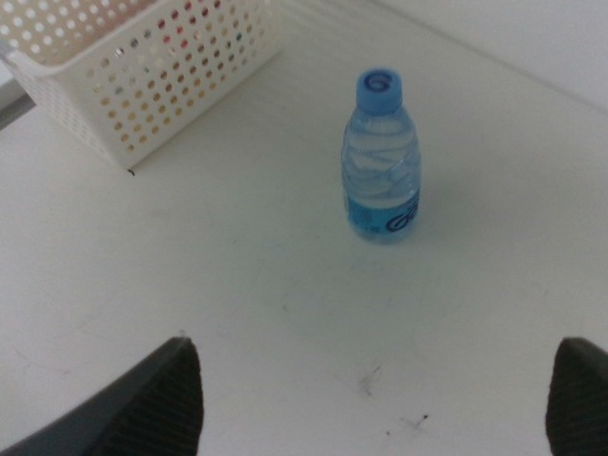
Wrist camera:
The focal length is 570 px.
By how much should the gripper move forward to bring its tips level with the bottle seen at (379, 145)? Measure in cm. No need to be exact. approx. 32 centimeters
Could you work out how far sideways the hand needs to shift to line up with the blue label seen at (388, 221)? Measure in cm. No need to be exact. right: 3 centimeters
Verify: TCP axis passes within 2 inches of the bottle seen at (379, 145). yep
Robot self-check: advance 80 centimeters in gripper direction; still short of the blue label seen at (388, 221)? nope
